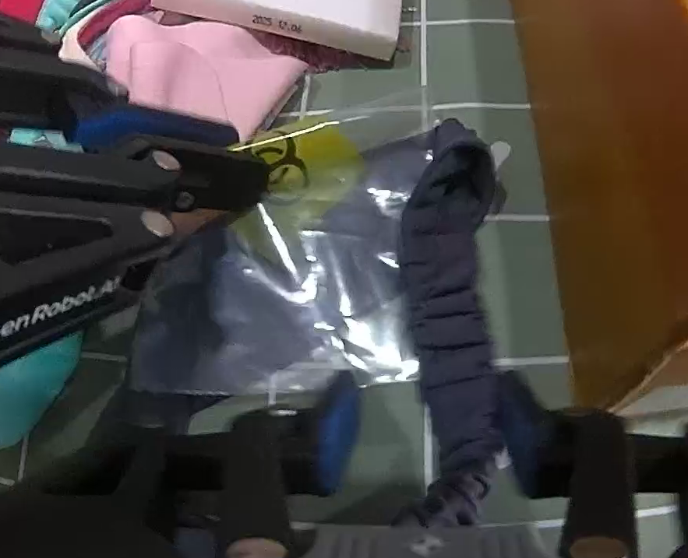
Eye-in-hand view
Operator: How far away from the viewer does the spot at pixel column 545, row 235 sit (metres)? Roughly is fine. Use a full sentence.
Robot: Relative to the camera, the spot at pixel column 545, row 235 sits at a depth of 0.18 m.
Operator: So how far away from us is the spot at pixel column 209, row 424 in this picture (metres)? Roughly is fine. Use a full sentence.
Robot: The distance from the camera to the spot at pixel column 209, row 424 is 0.17 m.
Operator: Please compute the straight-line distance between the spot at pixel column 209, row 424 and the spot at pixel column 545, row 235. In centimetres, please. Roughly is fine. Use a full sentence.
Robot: In the real scene, the spot at pixel column 209, row 424 and the spot at pixel column 545, row 235 are separated by 12 cm, point to point.
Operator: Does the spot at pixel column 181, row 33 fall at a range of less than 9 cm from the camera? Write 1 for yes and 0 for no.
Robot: 0
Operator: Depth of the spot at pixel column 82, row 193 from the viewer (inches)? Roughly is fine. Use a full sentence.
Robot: Relative to the camera, the spot at pixel column 82, row 193 sits at a depth of 4 in.
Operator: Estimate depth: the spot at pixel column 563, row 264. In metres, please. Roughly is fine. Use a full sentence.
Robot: From where the picture was taken, the spot at pixel column 563, row 264 is about 0.16 m away.
